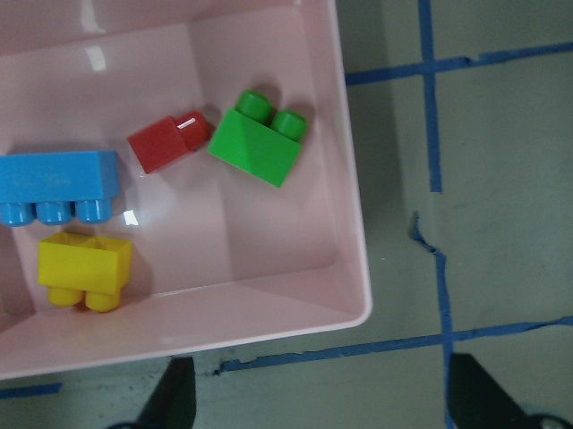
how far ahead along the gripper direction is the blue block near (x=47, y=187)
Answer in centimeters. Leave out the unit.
16
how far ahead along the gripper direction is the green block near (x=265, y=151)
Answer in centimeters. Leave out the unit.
16
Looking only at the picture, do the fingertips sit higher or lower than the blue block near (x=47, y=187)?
lower
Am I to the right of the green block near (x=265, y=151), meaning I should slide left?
yes
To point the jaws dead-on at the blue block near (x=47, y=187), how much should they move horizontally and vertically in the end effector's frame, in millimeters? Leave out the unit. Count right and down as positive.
[-196, -65]
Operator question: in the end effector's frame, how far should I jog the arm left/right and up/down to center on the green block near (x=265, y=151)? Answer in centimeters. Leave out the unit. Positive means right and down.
[-3, -9]
